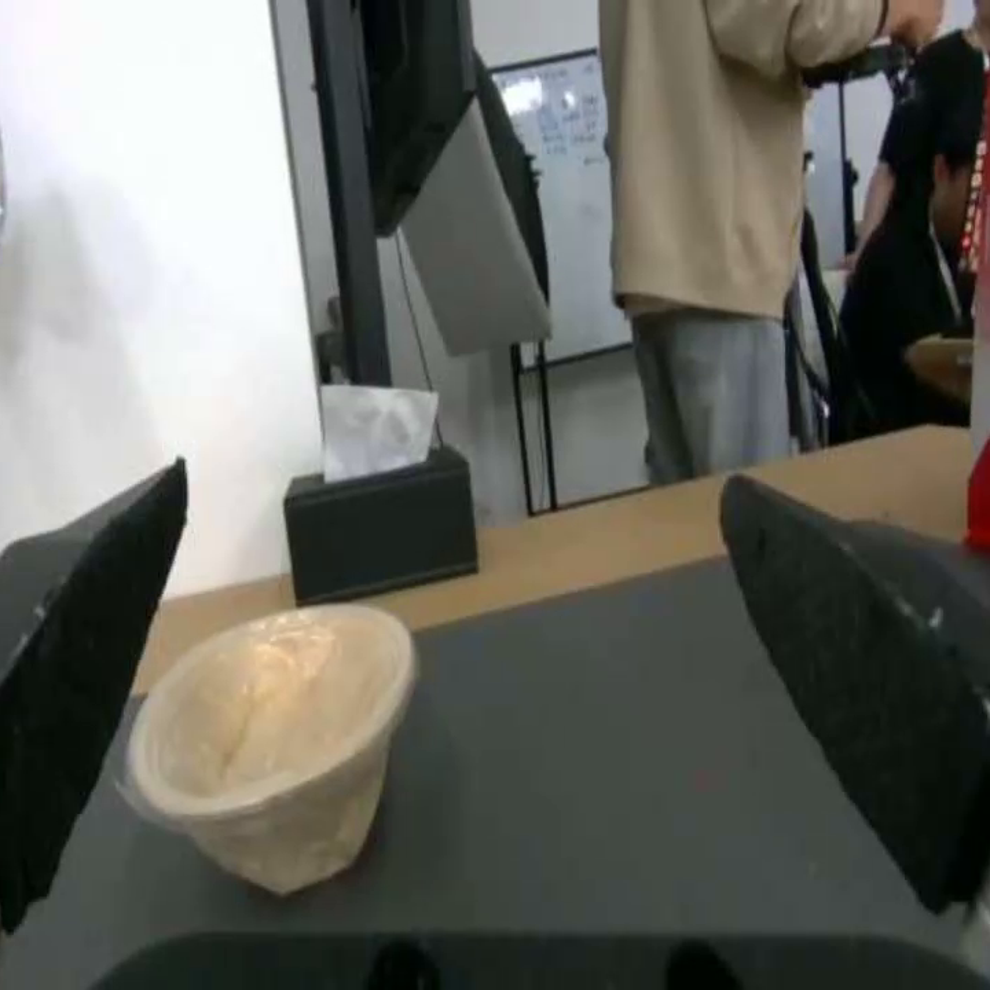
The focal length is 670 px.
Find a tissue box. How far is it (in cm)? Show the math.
Pixel: (389, 531)
Edges: (289, 546), (471, 507)
Span in pixels = sqrt((471 - 289)^2 + (546 - 507)^2) = 186 px
True span: about 19.6 cm
Distance = focal length * true span / span in pixels = 670 * 19.6 / 186 = 70.6 cm
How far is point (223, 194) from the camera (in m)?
0.811
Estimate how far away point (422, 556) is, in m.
0.716
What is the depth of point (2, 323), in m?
0.802
